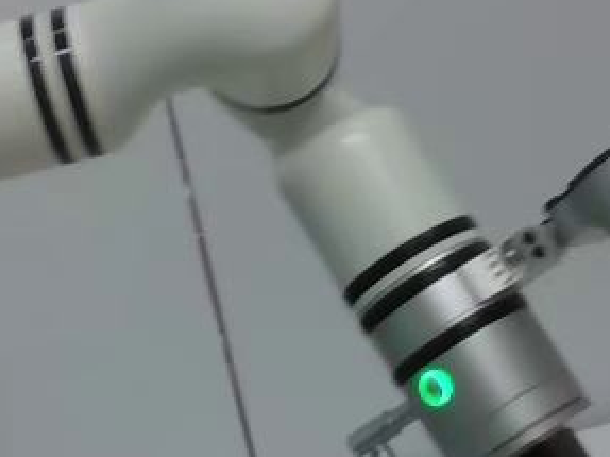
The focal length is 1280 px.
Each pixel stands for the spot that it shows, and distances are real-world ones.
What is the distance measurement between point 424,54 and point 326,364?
23.5cm

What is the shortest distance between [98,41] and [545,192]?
53.0 cm

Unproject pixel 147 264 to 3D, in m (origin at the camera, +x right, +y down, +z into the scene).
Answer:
(-0.111, 0.026, 0.909)

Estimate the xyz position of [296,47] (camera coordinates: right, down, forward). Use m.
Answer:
(-0.003, -0.067, 0.484)

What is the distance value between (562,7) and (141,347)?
38.8 centimetres

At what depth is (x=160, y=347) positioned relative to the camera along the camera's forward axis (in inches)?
36.10

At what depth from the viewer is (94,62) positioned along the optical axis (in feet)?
1.619

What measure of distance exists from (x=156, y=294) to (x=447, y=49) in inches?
10.66

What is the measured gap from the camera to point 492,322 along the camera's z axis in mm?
479

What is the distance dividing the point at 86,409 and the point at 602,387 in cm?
39.1

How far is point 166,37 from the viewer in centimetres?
48.6

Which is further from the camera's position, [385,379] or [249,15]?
[385,379]

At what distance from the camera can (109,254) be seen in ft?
2.958

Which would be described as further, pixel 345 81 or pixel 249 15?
pixel 345 81

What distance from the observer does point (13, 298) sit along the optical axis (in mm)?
891

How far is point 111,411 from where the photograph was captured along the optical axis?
3.002 ft

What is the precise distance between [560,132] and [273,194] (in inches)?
8.53

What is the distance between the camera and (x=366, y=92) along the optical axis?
91.8 centimetres

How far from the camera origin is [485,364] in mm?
474

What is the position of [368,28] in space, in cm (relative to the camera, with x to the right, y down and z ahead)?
(4.5, -14.0, 91.2)
